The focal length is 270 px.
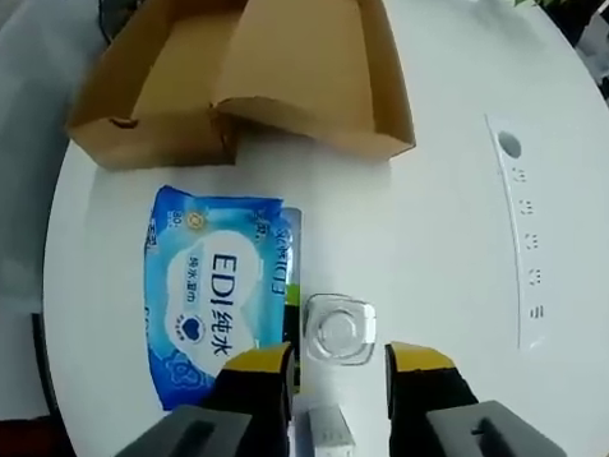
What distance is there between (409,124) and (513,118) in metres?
0.22

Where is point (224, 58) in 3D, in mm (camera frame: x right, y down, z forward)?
(-106, -210, 276)

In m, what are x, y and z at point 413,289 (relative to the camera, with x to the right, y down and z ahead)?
(0.094, 0.054, 0.218)

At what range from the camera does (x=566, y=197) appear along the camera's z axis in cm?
24.3

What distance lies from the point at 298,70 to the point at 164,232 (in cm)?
17.5

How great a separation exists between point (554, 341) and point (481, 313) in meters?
0.14

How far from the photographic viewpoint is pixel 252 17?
18.6 centimetres

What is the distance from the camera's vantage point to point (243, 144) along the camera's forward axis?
0.25 meters

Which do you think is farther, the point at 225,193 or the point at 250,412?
the point at 225,193

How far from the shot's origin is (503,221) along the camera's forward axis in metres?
0.23

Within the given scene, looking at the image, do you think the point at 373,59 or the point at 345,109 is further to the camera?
the point at 373,59

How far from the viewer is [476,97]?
273 millimetres

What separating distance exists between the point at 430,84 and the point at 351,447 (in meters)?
0.38

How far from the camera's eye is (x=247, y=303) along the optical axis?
0.600 feet

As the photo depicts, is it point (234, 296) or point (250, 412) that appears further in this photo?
point (234, 296)

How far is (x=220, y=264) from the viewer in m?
0.19

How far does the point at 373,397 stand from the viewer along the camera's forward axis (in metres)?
0.20

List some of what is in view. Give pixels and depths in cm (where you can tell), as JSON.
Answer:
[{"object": "tabletop", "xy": [439, 232], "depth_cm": 23.0}, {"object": "shoe box", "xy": [248, 52], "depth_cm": 17.8}, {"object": "small clear bottle", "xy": [338, 329]}, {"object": "wipes pack", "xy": [215, 289], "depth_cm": 18.4}]
